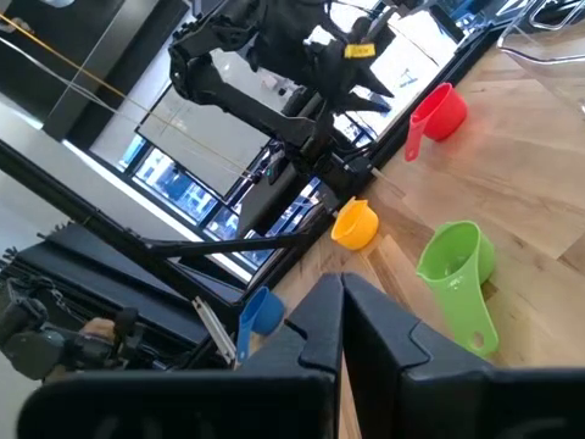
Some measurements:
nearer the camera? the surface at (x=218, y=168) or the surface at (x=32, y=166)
surface at (x=32, y=166)
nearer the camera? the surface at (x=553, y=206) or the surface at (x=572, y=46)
surface at (x=553, y=206)
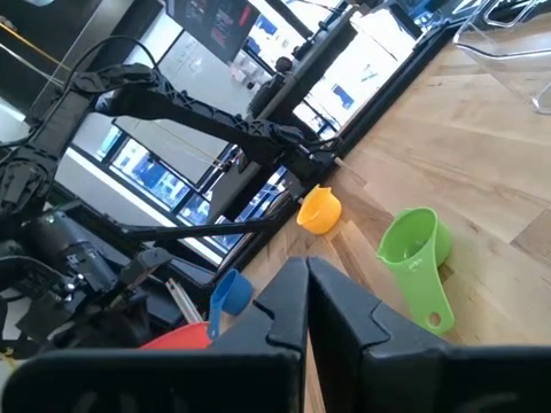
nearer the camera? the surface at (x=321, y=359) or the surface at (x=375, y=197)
surface at (x=321, y=359)
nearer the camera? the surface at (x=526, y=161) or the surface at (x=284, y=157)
surface at (x=526, y=161)
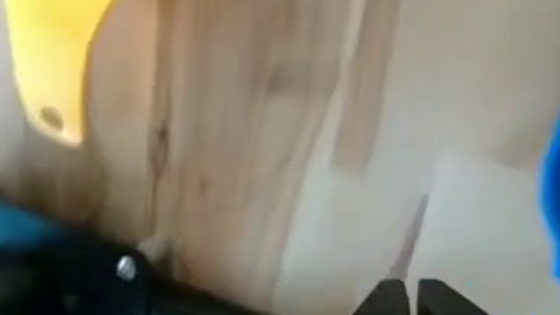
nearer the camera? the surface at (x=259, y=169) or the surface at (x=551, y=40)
surface at (x=551, y=40)
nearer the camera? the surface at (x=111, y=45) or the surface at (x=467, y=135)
surface at (x=467, y=135)
